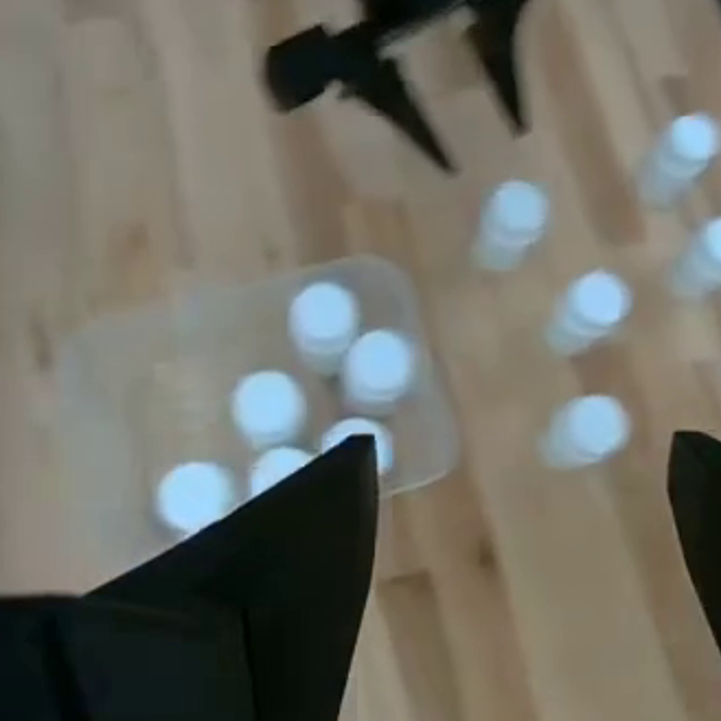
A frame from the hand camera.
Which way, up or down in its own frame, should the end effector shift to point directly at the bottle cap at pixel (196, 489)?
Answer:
down
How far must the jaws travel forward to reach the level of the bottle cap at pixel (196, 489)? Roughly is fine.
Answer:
9 in
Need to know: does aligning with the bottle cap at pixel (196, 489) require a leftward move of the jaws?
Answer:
yes
